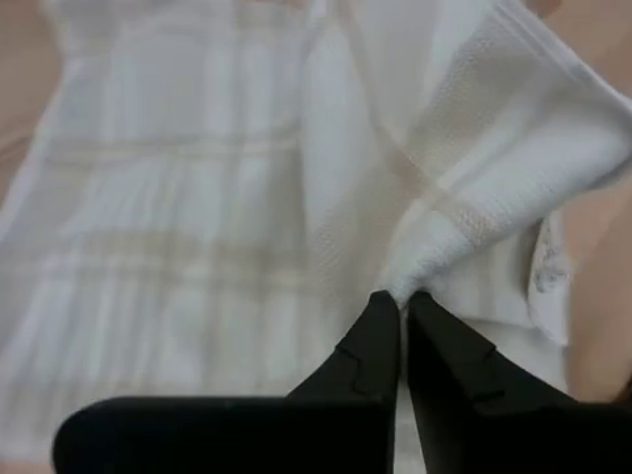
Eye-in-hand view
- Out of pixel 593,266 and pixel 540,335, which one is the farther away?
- pixel 593,266
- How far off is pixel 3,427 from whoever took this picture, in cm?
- 17.4 centimeters
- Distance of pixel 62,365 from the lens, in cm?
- 18.4 centimeters
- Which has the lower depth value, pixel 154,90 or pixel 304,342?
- pixel 304,342
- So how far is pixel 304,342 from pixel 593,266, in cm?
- 17.9 centimeters
